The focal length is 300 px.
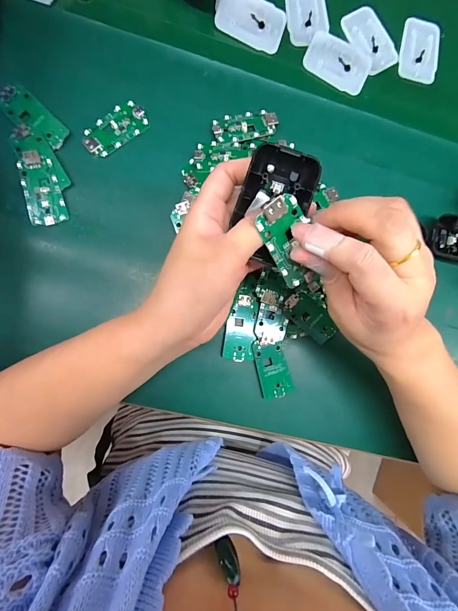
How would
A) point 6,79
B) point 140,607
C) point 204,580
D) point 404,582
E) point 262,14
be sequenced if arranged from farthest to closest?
point 262,14
point 6,79
point 404,582
point 204,580
point 140,607

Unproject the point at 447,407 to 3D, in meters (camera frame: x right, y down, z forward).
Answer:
(0.168, 0.078, 0.235)

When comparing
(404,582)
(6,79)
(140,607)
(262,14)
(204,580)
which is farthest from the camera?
(262,14)

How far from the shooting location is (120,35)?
0.289m

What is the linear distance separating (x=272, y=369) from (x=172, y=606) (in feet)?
0.612

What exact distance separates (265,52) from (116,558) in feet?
1.449

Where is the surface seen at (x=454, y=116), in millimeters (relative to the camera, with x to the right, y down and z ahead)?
(260, -217, 350)

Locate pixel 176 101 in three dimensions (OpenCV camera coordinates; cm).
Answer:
(-5.1, -19.8, 29.6)

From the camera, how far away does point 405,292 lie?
0.164 m

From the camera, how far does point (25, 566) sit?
150 millimetres

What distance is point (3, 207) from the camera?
273 mm

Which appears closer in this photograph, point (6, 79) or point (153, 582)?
point (153, 582)

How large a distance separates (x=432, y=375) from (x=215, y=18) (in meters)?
0.388

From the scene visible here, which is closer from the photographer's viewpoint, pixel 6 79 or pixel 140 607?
pixel 140 607

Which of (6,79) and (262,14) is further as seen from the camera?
(262,14)

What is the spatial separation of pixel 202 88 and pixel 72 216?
176mm

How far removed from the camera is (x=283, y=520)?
22.2cm

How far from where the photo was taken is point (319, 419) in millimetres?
323

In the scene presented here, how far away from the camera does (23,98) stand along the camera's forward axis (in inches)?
10.90

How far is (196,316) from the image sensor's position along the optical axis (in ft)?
0.576

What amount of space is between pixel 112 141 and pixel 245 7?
0.640ft

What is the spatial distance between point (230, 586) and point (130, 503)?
80 mm

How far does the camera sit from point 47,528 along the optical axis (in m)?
0.178
